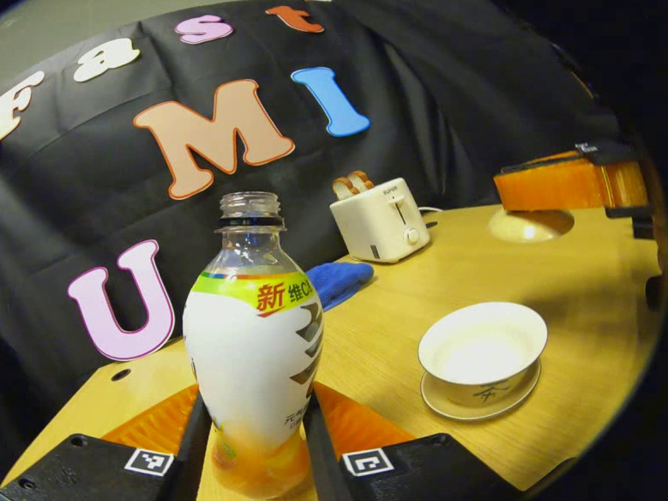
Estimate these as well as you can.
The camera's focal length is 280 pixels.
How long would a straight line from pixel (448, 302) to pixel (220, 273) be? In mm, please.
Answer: 294 mm or so.
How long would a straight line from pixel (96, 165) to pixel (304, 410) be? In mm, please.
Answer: 745 mm or so.
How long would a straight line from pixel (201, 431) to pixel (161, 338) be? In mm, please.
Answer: 543 mm or so.
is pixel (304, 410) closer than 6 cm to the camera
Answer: No
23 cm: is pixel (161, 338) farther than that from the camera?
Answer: Yes
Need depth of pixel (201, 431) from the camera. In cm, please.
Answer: Its depth is about 8.2 cm.
